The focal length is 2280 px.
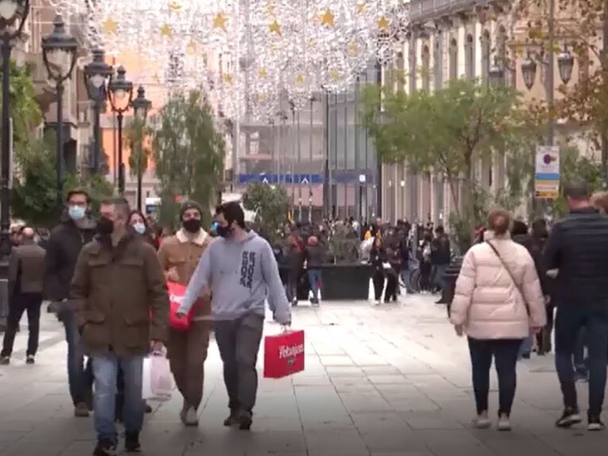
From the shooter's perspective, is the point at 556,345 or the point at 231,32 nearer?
the point at 556,345

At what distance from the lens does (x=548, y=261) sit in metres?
17.4

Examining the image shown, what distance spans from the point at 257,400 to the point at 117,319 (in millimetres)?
5448

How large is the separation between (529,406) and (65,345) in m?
12.9

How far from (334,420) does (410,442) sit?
79.5 inches

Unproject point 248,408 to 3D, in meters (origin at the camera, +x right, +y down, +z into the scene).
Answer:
(-0.42, 1.40, 17.62)

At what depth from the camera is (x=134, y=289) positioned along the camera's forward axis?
15.7 meters

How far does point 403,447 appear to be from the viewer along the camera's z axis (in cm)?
1618

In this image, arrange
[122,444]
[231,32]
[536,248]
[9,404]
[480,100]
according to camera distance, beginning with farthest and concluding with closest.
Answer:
[480,100] > [231,32] > [536,248] > [9,404] > [122,444]

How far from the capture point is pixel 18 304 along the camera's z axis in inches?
1083

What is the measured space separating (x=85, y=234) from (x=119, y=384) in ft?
12.3

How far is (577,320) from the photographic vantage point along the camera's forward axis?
17.3 m

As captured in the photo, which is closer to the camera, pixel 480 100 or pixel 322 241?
pixel 322 241

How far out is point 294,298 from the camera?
52750mm

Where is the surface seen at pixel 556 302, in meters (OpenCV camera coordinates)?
(1.93, 0.57, 17.48)

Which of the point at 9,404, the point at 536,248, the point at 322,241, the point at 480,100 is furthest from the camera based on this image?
the point at 480,100

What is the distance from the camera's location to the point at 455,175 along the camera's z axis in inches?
3146

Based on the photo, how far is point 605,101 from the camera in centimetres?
3560

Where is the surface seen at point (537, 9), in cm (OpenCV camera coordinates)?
(469, -437, 4579)

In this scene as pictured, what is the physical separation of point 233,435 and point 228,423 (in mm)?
628

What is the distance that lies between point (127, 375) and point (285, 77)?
40672 millimetres

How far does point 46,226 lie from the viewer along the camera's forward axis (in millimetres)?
59323

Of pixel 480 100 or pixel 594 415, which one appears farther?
pixel 480 100
